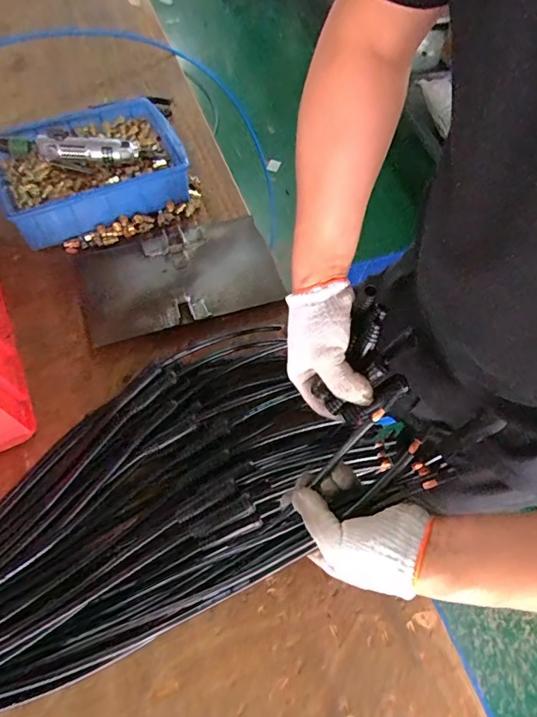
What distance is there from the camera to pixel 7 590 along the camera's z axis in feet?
1.614

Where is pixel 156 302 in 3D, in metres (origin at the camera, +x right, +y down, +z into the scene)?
(-0.168, -0.085, 0.677)

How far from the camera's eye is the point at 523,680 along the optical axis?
1.078 m

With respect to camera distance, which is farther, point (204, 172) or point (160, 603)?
point (204, 172)

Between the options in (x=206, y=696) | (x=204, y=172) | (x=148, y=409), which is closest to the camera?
(x=206, y=696)

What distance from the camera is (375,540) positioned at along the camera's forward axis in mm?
380

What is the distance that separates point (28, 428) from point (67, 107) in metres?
0.753

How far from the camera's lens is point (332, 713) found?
471 millimetres

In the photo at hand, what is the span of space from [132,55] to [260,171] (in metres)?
1.056

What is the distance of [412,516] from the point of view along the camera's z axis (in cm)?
39.7

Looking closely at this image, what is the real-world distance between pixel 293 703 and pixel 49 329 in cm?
55.6

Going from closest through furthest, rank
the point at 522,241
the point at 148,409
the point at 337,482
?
the point at 522,241
the point at 337,482
the point at 148,409

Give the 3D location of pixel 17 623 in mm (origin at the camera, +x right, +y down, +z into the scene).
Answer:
(-253, 267, 474)

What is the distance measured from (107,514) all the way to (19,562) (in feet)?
0.315

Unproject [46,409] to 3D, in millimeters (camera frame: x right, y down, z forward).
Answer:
(-297, 67, 616)

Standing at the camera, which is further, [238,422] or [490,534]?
[238,422]

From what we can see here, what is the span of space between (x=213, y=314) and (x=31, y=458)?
1.001 ft

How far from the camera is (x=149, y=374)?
58.5cm

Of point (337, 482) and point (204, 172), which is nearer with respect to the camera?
point (337, 482)

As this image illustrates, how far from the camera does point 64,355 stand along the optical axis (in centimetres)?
65.0

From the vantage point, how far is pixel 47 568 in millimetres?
510

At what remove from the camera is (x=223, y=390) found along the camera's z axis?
1.931ft

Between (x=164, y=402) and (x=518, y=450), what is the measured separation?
0.411 meters
